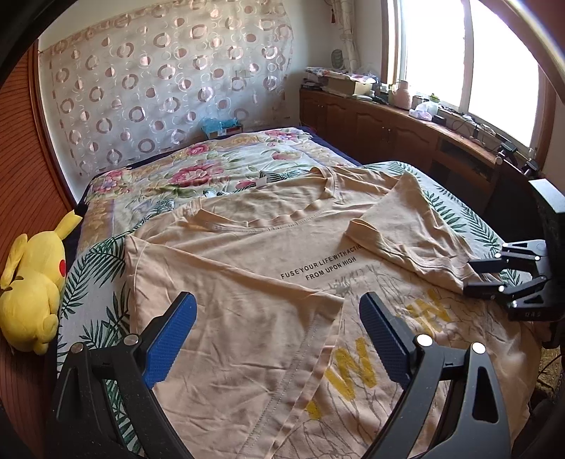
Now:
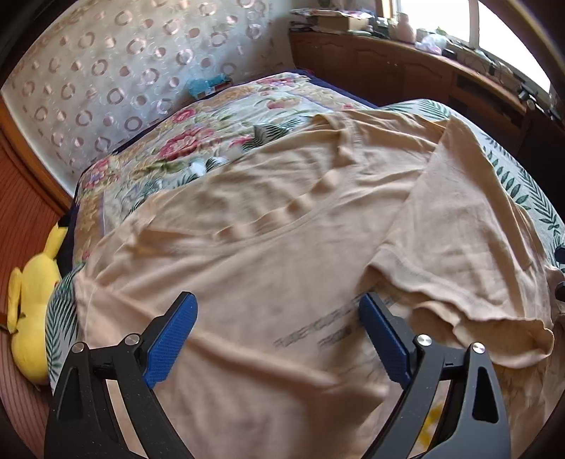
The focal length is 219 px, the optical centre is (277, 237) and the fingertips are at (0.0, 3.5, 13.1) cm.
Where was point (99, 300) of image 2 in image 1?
[152, 250]
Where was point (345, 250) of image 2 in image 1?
[322, 237]
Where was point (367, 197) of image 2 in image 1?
[337, 214]
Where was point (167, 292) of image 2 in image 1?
[213, 248]
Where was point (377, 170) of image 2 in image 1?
[346, 202]
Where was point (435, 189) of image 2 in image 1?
[382, 212]
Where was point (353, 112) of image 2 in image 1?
[338, 168]
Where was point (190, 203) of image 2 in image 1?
[230, 205]
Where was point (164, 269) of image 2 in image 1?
[210, 237]
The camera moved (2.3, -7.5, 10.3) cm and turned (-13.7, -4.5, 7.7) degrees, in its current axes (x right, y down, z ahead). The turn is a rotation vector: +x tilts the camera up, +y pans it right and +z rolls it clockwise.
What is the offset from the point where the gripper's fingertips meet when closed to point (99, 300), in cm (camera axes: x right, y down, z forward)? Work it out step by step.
Same point in image 1: (152, 250)
Lens distortion: too large to triangulate
Depth by eye ≈ 13.6 cm
Right of the camera ≈ -15.4 cm
Down from the camera ≈ 5.4 cm
Offset = (right, down, depth) − fingertips = (-15.4, 5.4, 13.6) − (0.0, 3.5, 13.1) = (-15.4, 1.9, 0.5) cm
Between the fingers? no
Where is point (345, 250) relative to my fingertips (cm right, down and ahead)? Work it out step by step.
Same point in image 1: (322, 237)
Lens distortion: small
Without the rotation = (322, 237) rotated by (13.7, 4.5, -7.7) degrees = (338, 176)
Shift in y = 176 − 250 = -74 px
Pixels from centre = 176 − 237 = -61 px
Depth = (focal length × move down − pixels from centre × move ahead) / shift = (219 × (-7.5) − (-61) × 10.3) / (-74) = (-1642.5 − (-628.3)) / (-74) = -1014.2 / (-74) = 13.7 cm
Right of the camera ≈ 4.4 cm
Down from the camera ≈ 0.8 cm
Offset = (right, down, depth) − fingertips = (4.4, 0.8, 13.7) − (0.0, 3.5, 13.1) = (4.4, -2.7, 0.6) cm
Between the fingers? no
